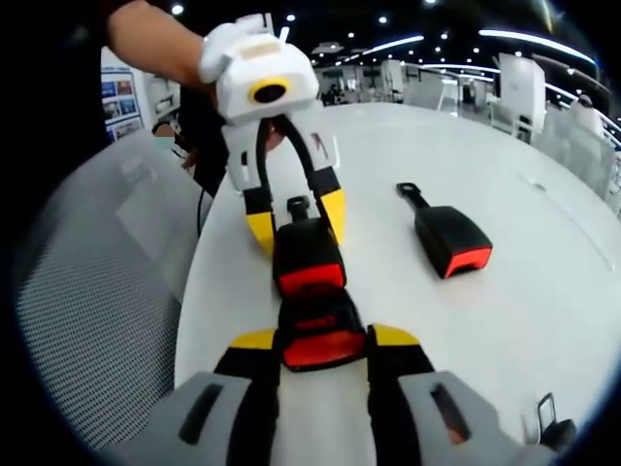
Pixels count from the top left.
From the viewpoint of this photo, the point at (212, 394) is 4.7cm away.
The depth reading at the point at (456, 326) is 10.9cm.
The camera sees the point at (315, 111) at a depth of 14.7cm.
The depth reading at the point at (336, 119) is 77.0cm.
